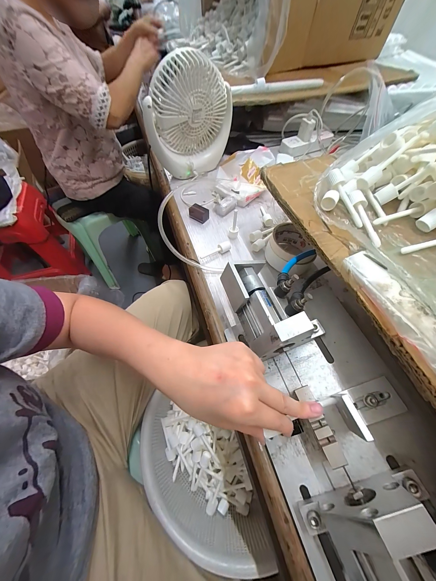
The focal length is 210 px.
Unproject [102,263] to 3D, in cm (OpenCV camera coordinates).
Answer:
(-58.1, -13.6, 105.8)

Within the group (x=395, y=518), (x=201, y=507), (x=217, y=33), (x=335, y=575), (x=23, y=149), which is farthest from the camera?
(x=23, y=149)

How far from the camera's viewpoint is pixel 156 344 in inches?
8.61

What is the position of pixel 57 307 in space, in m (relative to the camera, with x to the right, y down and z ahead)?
(-0.200, 0.022, 0.264)

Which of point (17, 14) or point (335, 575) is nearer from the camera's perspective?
point (335, 575)

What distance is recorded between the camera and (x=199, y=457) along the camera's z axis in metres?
0.427

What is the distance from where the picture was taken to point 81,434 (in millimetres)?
313

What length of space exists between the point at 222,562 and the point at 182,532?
7.0 centimetres

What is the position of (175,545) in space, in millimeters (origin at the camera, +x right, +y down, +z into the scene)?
(-63, 383, 317)

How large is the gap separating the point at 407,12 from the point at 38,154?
1855mm

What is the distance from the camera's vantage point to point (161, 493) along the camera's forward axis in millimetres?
361

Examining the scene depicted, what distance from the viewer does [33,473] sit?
0.627ft

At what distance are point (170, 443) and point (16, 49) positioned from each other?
927 millimetres

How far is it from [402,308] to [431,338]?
28mm

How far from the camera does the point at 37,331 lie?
0.228m

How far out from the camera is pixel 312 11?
53.0cm

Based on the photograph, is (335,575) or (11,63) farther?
(11,63)

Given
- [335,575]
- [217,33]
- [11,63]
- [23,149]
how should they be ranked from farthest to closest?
[23,149], [217,33], [11,63], [335,575]

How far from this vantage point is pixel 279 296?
25.2cm

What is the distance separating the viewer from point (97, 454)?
32.0cm

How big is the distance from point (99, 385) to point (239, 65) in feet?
2.968

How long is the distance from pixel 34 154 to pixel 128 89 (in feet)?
3.252
